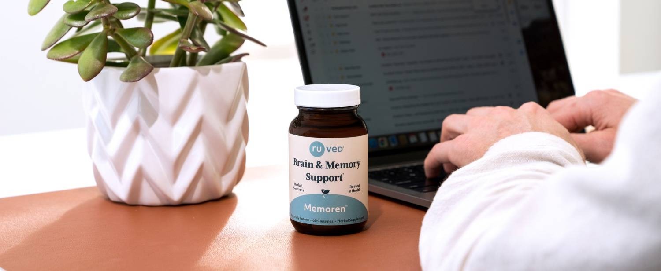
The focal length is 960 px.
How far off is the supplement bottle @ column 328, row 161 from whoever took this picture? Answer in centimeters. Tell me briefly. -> Estimated at 70 centimetres.
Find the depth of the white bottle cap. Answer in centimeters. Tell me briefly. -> About 69 centimetres.
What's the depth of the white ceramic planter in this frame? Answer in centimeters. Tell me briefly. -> 78 centimetres, roughly.
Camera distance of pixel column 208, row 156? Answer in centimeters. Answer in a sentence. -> Its depth is about 79 centimetres.
